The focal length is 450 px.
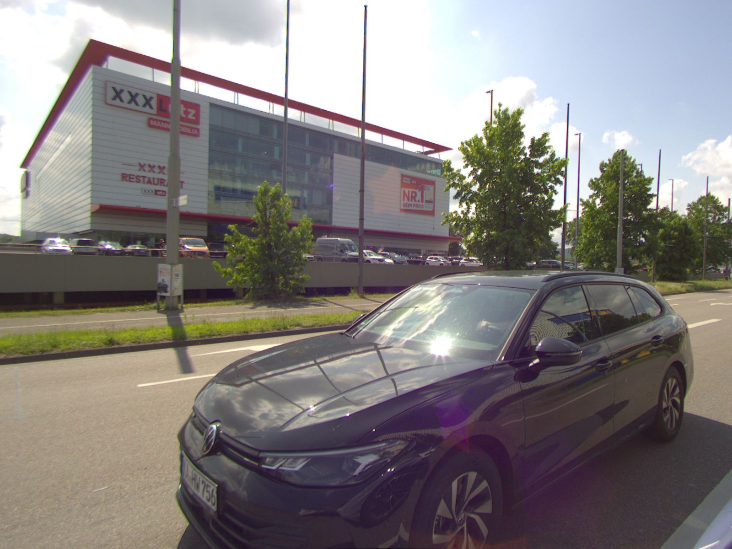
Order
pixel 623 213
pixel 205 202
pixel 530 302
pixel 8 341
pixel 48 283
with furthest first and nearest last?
pixel 205 202 > pixel 623 213 > pixel 48 283 > pixel 8 341 > pixel 530 302

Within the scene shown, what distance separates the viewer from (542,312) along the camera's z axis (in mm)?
3449

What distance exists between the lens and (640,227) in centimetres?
3405

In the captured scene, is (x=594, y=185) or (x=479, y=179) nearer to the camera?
(x=479, y=179)

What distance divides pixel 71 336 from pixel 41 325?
2.58m

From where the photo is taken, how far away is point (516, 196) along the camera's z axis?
84.6ft

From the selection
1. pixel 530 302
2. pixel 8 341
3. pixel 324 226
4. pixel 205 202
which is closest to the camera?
pixel 530 302

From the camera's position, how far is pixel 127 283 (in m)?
17.8

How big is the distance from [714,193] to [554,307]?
62.7 metres

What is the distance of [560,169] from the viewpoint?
25.3m

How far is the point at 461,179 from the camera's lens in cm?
2636

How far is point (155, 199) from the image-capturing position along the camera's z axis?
67.9 meters

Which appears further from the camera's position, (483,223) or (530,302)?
(483,223)

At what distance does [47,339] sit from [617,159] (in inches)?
1526

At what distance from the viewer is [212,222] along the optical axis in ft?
238

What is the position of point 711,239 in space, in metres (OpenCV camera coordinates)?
(40.00, -3.87, 50.76)

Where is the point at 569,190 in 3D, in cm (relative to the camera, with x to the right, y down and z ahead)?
(1297, -517, 2826)

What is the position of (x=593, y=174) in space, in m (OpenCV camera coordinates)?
(18.69, -7.84, 36.40)

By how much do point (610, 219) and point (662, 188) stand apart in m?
8.07

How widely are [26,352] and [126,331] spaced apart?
1.87 metres

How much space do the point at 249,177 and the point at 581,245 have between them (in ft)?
187

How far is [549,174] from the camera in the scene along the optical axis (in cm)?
2536

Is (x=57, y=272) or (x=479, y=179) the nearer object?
(x=57, y=272)
